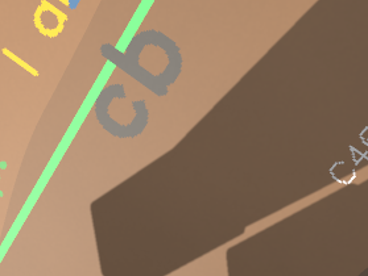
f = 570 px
Input: Work out how far the surface at [299, 258] is from the camera's viewpoint. Use meters. Just the number.
Output: 0.096
Input: Quick one: depth of the surface at [206, 70]? Use meters. Just the number.
Output: 0.092
Input: Looking at this photo, what's the depth of the surface at [148, 99]? Use meters. Just the number.
Output: 0.095
Input: Less than 0.04 meters between the lens and the surface at [248, 51]?
Output: no
Input: the surface at [202, 246] further than 0.05 meters from cam
Output: yes
Input: How far does the surface at [206, 70] sit from the surface at [32, 134]? Use meters. Just the number.
Output: 0.035
